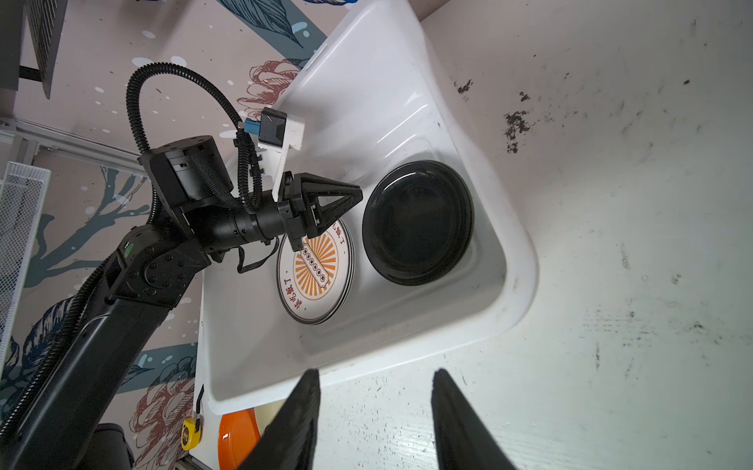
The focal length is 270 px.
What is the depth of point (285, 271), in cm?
47.9
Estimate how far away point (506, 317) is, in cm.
15.0
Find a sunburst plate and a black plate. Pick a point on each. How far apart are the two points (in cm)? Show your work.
Sunburst plate: at (315, 277), depth ~ 43.7 cm
Black plate: at (417, 222), depth ~ 34.1 cm
Difference across the image ~ 17.3 cm
Depth difference = 43.7 - 34.1 = 9.6 cm
Straight-line distance = sqrt(difference across the image**2 + depth difference**2) = sqrt(17.3**2 + 9.6**2) = 19.8 cm
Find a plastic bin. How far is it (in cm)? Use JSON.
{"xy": [526, 252], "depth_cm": 14.9}
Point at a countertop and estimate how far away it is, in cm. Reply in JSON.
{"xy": [610, 325], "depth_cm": 23.1}
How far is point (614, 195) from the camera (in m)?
0.241
